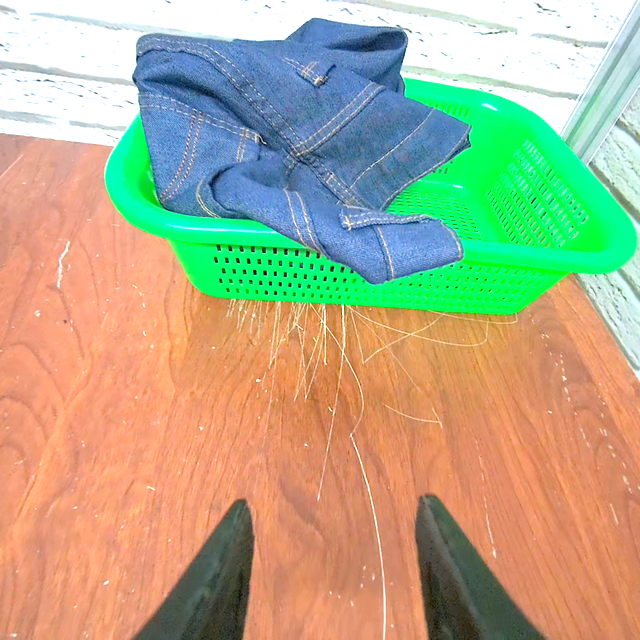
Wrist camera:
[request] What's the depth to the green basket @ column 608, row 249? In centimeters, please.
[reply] It's 24.3 centimetres away.
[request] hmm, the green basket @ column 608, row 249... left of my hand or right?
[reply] Hmm, right.
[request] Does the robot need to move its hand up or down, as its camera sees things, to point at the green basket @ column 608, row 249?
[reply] Up in the wrist-cam view.
